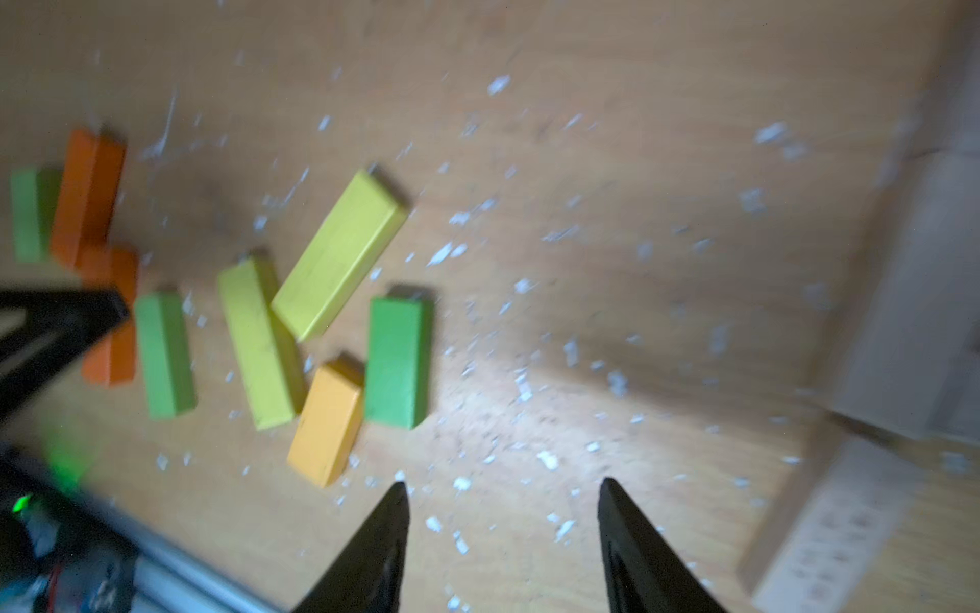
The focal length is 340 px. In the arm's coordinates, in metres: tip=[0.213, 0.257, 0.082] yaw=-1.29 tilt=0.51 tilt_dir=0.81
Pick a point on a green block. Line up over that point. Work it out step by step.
Green block: at (399, 335)
Spot straight below the gripper: (537, 410)
Gap right in the picture ≈ -0.065 m
Gap up in the picture ≈ 0.034 m
Picture right, in the arm's axes = (cos(yaw), sin(yaw)) = (cos(-1.29), sin(-1.29)) = (0.277, -0.961)
Picture up, in the arm's axes = (-sin(yaw), cos(yaw)) = (0.961, 0.277)
Move = gap right * picture right + gap up * picture up = -0.065 * (0.277, -0.961) + 0.034 * (0.961, 0.277) = (0.015, 0.072) m
New position = tip + move = (0.213, 0.257) + (0.015, 0.072) = (0.228, 0.329) m
Distance to move = sqrt(0.015^2 + 0.072^2) = 0.074 m
Already lined up (within 0.02 m)? 0.074 >= 0.02, so no
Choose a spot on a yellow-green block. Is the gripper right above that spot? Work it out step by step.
Yellow-green block: at (365, 218)
Spot straight below the gripper: (537, 410)
Gap right in the picture ≈ -0.085 m
Gap up in the picture ≈ 0.089 m
Picture right, in the arm's axes = (cos(yaw), sin(yaw)) = (cos(-1.29), sin(-1.29)) = (0.277, -0.961)
Picture up, in the arm's axes = (-sin(yaw), cos(yaw)) = (0.961, 0.277)
Move = gap right * picture right + gap up * picture up = -0.085 * (0.277, -0.961) + 0.089 * (0.961, 0.277) = (0.062, 0.106) m
New position = tip + move = (0.213, 0.257) + (0.062, 0.106) = (0.275, 0.363) m
Distance to move = sqrt(0.062^2 + 0.106^2) = 0.123 m
Lined up (within 0.02 m)? 0.123 >= 0.02, so no
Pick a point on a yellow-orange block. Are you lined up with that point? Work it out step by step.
Yellow-orange block: at (332, 418)
Spot straight below the gripper: (537, 410)
Gap right in the picture ≈ -0.109 m
Gap up in the picture ≈ -0.009 m
Picture right, in the arm's axes = (cos(yaw), sin(yaw)) = (cos(-1.29), sin(-1.29)) = (0.277, -0.961)
Picture up, in the arm's axes = (-sin(yaw), cos(yaw)) = (0.961, 0.277)
Move = gap right * picture right + gap up * picture up = -0.109 * (0.277, -0.961) + (-0.009) * (0.961, 0.277) = (-0.039, 0.102) m
New position = tip + move = (0.213, 0.257) + (-0.039, 0.102) = (0.174, 0.359) m
Distance to move = sqrt((-0.039)^2 + 0.102^2) = 0.109 m
Lined up (within 0.02 m)? 0.109 >= 0.02, so no
